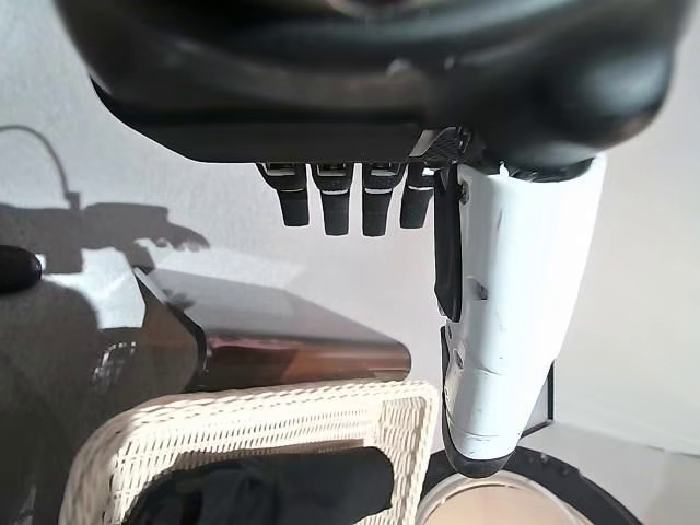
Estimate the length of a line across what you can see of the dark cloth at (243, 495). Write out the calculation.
True size: about 22.8 cm
Edge pixels: (135, 504), (392, 483)
Apparent size = sqrt((392 - 135)^2 + (504 - 483)^2) = 258 px
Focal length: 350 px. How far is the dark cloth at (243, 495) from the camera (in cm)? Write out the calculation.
Distance = focal length * true size / apparent size = 350 * 22.8 / 258 = 30.9 cm
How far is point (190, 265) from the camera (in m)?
0.598
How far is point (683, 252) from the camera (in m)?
1.183
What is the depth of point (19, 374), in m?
0.454
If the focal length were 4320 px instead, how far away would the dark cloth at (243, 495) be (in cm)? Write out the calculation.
Distance = focal length * true size / apparent size = 4320 * 22.8 / 258 = 381.8 cm
